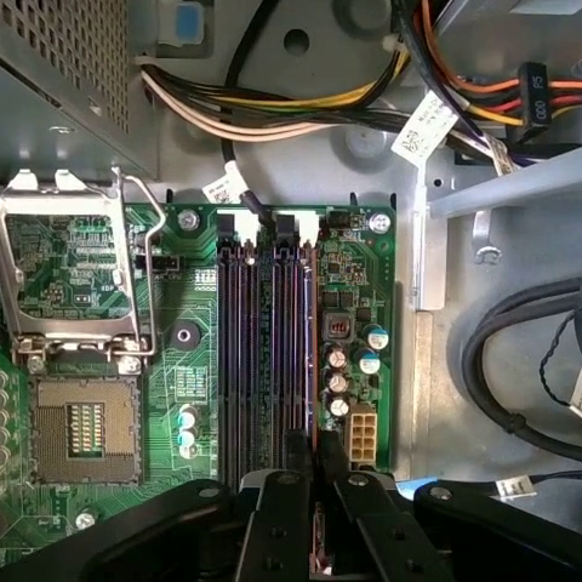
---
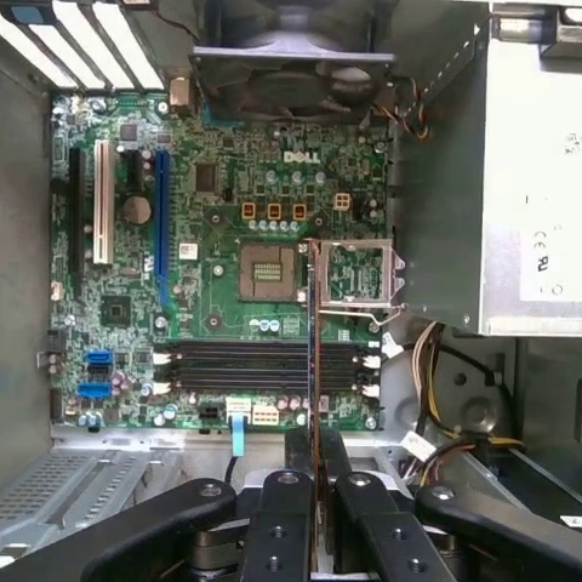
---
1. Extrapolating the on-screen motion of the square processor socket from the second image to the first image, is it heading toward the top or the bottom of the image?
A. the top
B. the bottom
B.
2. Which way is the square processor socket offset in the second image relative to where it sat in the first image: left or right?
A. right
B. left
A.
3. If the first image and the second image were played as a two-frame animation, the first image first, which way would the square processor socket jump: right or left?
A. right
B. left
A.
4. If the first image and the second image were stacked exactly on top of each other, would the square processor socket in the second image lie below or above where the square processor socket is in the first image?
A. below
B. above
B.
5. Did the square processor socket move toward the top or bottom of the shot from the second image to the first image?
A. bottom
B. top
A.
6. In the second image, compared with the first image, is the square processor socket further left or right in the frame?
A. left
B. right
B.
